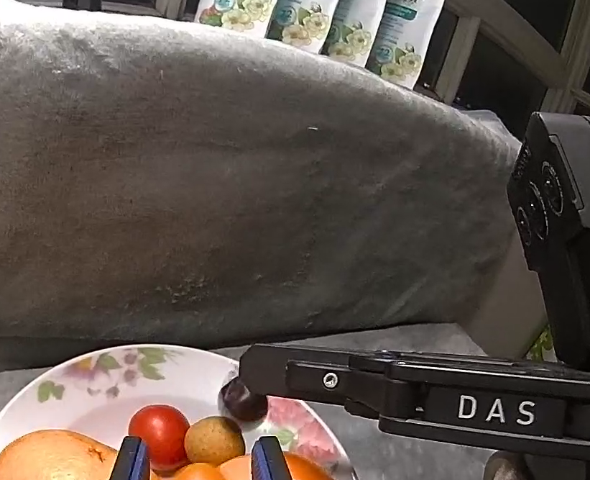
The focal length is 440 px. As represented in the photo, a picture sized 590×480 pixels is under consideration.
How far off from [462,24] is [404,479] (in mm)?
1409

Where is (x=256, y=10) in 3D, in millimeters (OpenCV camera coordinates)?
(-24, -215, 372)

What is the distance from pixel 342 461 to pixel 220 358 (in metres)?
0.09

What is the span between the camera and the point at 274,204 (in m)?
0.26

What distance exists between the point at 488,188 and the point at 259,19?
247 mm

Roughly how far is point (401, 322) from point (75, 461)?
32.6 centimetres

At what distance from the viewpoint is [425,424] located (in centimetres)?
10.1

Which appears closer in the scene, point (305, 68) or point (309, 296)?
point (305, 68)

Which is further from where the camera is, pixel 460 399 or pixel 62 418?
pixel 62 418

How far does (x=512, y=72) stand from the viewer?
4.822ft

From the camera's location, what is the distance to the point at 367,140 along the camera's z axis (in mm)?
273

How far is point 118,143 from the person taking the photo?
187 millimetres

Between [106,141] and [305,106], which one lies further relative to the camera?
[305,106]

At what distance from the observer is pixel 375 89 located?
0.865ft

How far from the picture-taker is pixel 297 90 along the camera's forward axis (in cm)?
23.1

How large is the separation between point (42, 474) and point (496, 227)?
402 millimetres

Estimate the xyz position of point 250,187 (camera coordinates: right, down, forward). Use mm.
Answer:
(-24, -29, 242)

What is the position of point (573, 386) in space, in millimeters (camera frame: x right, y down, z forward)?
(70, 30, 88)

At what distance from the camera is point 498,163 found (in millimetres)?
351

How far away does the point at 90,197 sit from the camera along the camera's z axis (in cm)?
19.0

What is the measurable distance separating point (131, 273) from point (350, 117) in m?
0.15

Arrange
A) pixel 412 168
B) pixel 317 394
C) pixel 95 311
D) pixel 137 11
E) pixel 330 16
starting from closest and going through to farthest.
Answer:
pixel 317 394 < pixel 95 311 < pixel 412 168 < pixel 330 16 < pixel 137 11

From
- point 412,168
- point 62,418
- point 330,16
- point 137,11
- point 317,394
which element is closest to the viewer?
point 317,394
